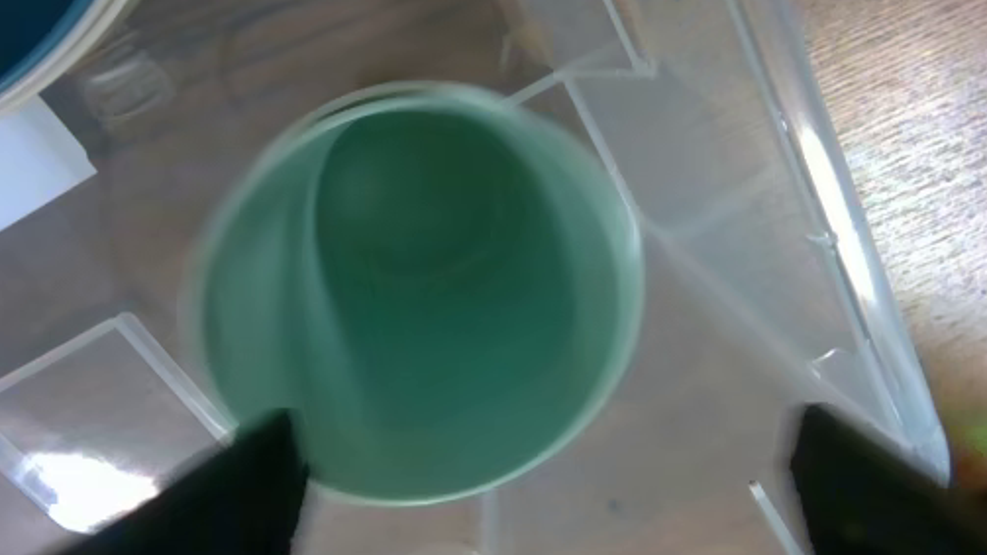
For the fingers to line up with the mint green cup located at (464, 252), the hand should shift 3.0 centimetres to the left.
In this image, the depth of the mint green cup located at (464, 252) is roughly 21.7 centimetres.
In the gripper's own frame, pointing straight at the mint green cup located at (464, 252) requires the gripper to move down.
